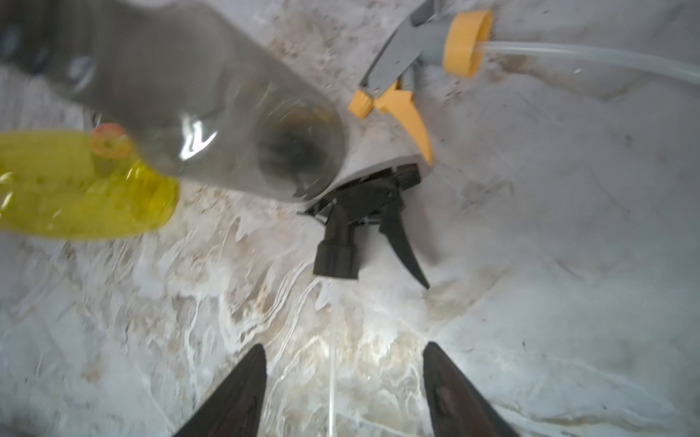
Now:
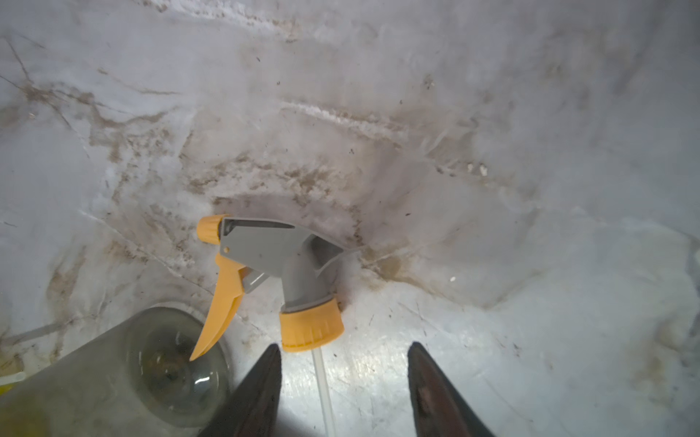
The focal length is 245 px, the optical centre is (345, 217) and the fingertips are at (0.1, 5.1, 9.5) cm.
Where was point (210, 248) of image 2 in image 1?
[353, 45]
